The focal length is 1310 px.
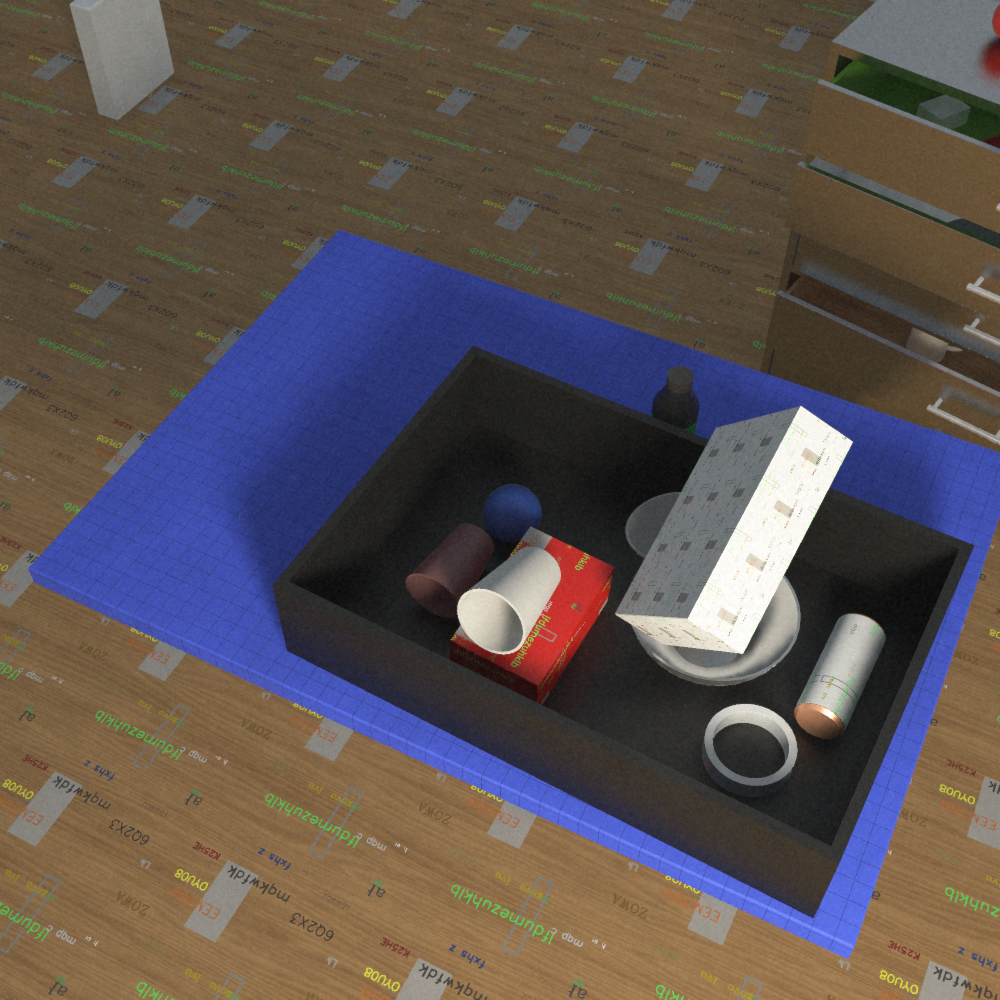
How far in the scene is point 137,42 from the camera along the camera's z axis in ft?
10.708

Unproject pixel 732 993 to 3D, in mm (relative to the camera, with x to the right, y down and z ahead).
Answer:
(339, 720, 1918)

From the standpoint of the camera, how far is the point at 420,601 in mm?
1442

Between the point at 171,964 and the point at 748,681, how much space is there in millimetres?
1055

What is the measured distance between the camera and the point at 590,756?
4.036ft

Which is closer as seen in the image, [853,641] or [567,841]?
[853,641]

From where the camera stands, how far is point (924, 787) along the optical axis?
2.131 m

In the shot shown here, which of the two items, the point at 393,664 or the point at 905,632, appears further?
the point at 905,632

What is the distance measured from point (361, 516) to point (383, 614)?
4.40 inches

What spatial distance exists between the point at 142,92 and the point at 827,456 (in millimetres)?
2661

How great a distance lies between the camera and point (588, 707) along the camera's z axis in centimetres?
136.8

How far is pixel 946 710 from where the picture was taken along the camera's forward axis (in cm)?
222.3

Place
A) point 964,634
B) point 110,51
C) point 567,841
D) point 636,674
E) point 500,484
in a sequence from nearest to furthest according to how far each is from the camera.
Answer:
point 636,674, point 500,484, point 567,841, point 964,634, point 110,51

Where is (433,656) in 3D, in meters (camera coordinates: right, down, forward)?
(-0.064, 0.151, 1.269)

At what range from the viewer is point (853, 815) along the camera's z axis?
1164 millimetres

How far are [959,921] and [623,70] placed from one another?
2326 mm

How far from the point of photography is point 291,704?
2227 mm
